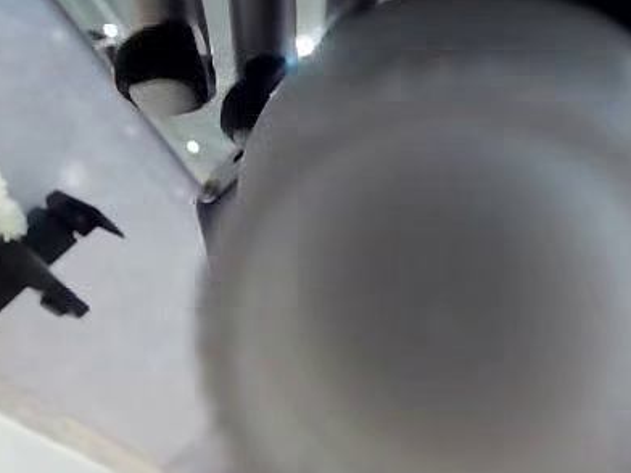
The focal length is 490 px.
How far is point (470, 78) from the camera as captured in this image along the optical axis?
5.0cm

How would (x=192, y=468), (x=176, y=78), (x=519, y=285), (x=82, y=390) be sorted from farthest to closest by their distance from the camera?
(x=192, y=468) → (x=82, y=390) → (x=176, y=78) → (x=519, y=285)

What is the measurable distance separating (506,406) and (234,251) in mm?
36

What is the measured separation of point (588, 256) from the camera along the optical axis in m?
0.049

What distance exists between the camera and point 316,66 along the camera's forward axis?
0.068m

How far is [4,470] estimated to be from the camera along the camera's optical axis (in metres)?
0.406

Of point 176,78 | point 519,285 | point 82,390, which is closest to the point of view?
point 519,285

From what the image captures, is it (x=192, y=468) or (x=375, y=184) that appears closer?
(x=375, y=184)

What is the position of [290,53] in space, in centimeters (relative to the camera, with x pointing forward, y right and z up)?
(16.0, -0.8, 6.3)

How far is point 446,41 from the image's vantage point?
2.15 inches

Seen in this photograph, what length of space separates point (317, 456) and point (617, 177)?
45 mm

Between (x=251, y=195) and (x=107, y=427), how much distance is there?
64.8 centimetres

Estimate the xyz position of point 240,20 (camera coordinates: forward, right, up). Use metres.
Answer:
(0.148, -0.024, 0.069)

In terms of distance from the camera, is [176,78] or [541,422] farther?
[176,78]

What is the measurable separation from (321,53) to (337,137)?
0.88 inches

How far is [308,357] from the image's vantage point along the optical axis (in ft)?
0.194

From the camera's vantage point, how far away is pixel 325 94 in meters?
0.062

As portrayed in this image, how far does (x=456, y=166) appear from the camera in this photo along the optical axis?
0.049 meters

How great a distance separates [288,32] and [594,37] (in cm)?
11.8

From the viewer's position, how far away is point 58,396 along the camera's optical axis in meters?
0.551

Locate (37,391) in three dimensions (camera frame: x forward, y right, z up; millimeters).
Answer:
(531, -297, -166)

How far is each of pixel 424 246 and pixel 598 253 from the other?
0.017m

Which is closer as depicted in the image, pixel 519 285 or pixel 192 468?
pixel 519 285
